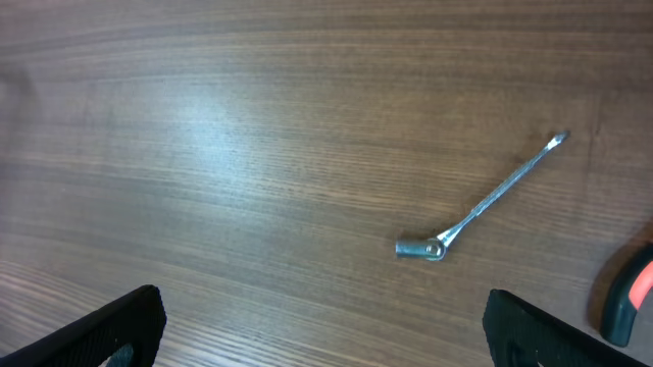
* **gripper proximity winner the slim silver metal wrench vs the black-and-orange handle:** slim silver metal wrench
